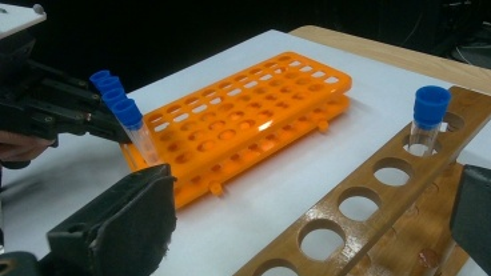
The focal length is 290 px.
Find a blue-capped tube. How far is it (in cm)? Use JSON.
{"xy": [432, 98], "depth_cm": 14.8}
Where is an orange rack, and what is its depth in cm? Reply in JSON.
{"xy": [223, 127], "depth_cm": 28.6}
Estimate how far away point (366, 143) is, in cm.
31.1
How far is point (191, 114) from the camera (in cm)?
31.5
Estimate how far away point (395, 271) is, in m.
0.193
